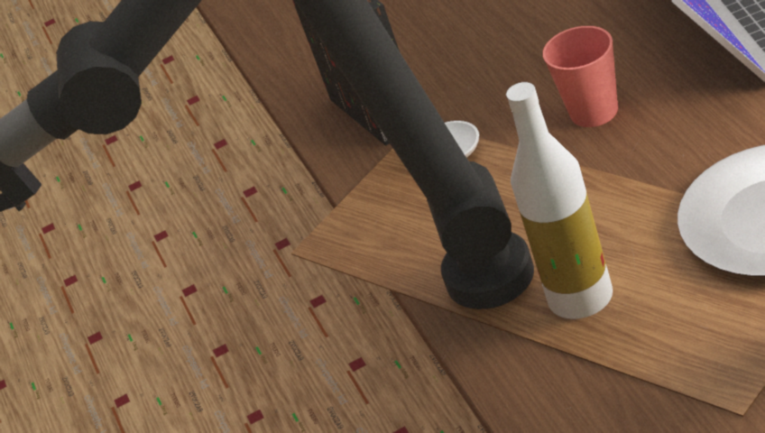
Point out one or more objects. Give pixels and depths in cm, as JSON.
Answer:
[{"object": "cup", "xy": [584, 73], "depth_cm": 213.2}]

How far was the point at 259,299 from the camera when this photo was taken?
3412 millimetres

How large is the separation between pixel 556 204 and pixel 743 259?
0.245 meters

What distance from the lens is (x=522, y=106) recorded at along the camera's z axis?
1.781 metres

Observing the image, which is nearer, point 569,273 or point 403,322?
point 569,273

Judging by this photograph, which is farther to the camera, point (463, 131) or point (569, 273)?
point (463, 131)

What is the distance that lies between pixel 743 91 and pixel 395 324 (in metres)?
1.217

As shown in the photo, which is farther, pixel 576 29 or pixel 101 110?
pixel 576 29

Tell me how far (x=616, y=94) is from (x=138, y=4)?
744 mm

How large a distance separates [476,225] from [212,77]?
2223 millimetres

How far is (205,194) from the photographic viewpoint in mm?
3725

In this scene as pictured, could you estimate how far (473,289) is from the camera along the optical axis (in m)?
1.981

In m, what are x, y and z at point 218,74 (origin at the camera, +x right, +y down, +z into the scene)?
(-0.387, -0.336, 4.064)

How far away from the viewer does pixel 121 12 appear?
1701mm

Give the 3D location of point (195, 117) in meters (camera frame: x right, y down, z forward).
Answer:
(-0.431, -0.228, 3.956)

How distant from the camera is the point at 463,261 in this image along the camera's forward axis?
6.409 feet

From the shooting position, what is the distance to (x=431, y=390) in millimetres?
3092

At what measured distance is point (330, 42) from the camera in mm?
1772
